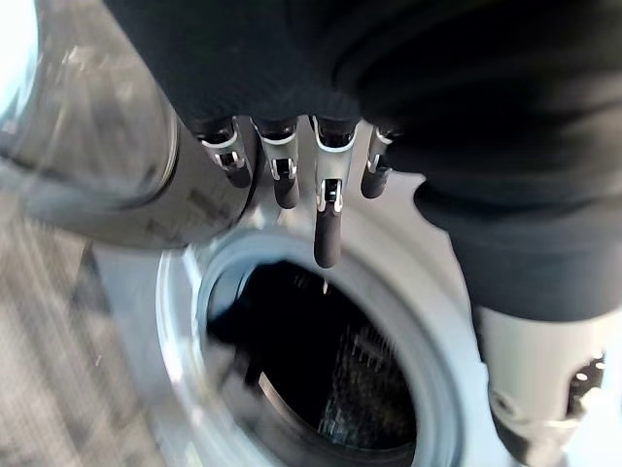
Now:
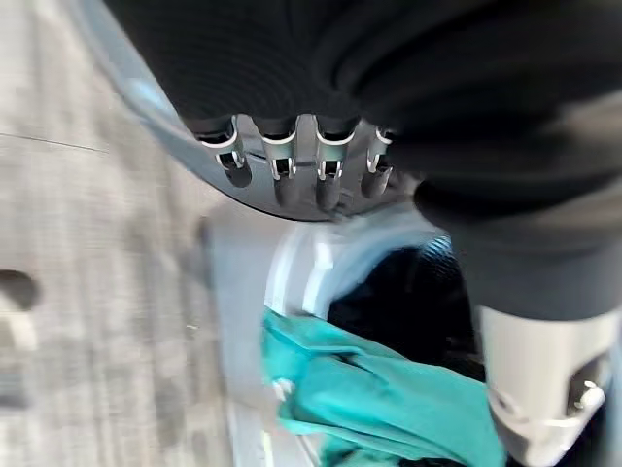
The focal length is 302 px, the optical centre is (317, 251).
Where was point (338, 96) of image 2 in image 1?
on the gripper
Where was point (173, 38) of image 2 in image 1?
on the gripper
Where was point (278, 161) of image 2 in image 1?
on the gripper
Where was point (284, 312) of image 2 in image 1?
[170, 337]
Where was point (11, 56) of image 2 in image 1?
out of view
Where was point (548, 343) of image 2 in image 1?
on the gripper
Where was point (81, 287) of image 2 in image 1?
out of view
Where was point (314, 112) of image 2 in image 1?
on the gripper
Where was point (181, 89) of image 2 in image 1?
on the gripper
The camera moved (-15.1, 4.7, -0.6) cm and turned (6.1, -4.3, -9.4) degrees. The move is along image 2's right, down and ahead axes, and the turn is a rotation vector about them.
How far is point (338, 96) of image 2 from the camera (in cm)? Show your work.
Match in image 1: it moves with the camera, so can't triangulate
Depth ≈ 7.1 cm
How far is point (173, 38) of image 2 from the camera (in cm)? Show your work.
Match in image 1: it moves with the camera, so can't triangulate
Depth ≈ 6.0 cm
